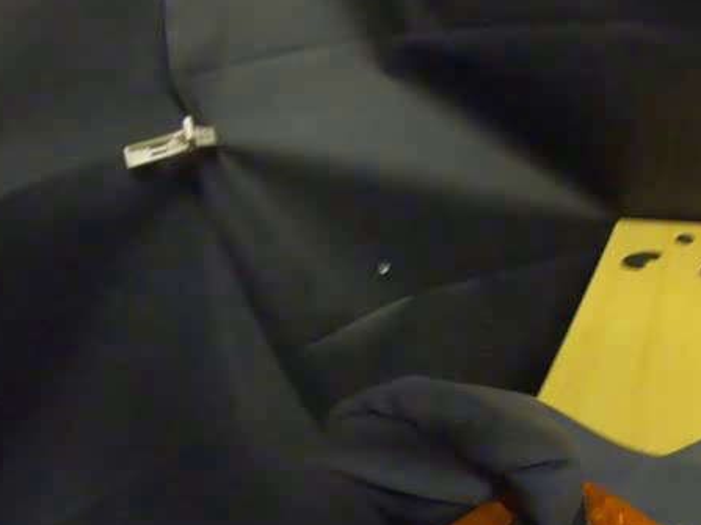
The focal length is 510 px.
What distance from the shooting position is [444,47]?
1.636 ft

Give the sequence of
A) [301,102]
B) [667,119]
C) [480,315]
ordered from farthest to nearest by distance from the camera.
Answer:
1. [480,315]
2. [301,102]
3. [667,119]

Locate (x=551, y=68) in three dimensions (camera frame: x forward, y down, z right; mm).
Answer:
(458, -235, 193)

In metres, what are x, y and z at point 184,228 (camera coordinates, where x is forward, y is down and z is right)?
(0.518, -0.040, -0.182)

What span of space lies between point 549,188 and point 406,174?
17.5cm

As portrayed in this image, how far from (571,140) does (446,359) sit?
0.347 metres

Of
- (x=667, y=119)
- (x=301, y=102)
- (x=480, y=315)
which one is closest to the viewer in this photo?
(x=667, y=119)

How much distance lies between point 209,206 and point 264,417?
27.1 cm

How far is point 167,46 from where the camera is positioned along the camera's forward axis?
1.567 ft

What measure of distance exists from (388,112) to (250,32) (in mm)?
196

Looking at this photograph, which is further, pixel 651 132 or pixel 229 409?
pixel 229 409

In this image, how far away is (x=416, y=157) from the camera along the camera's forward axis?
22.30 inches

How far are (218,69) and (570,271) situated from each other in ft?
1.672

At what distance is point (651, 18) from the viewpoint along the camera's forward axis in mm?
369

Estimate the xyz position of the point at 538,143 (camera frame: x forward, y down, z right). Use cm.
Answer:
(53.5, -15.9, 20.9)

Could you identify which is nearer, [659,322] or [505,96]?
[659,322]

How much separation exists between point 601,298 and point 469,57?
0.324 meters

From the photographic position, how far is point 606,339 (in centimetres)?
38.7

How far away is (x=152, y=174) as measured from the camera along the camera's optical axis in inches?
19.08

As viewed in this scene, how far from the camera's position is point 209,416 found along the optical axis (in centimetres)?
53.0

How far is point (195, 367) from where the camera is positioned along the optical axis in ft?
1.724

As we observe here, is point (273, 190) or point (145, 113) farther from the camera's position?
point (273, 190)

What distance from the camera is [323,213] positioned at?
577 mm
